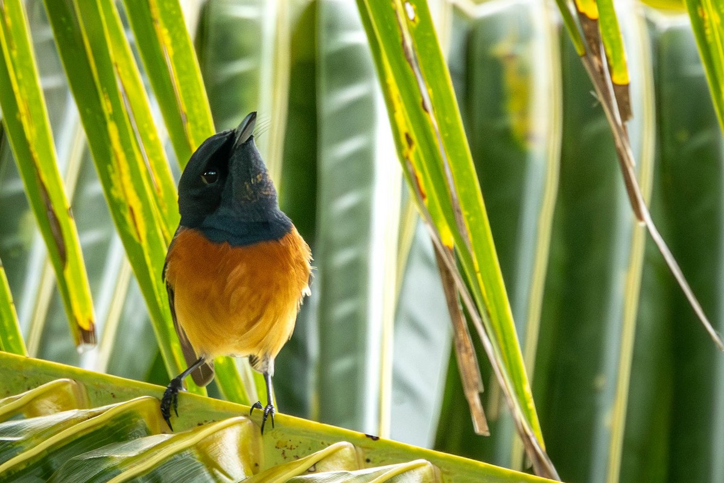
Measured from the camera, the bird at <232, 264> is 42 cm away.
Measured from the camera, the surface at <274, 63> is 56 cm away.
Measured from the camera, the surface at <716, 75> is 31 cm away.
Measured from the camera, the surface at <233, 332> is 43 cm away.
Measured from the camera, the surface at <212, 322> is 43 cm away.
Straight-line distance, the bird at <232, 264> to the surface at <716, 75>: 20 cm.
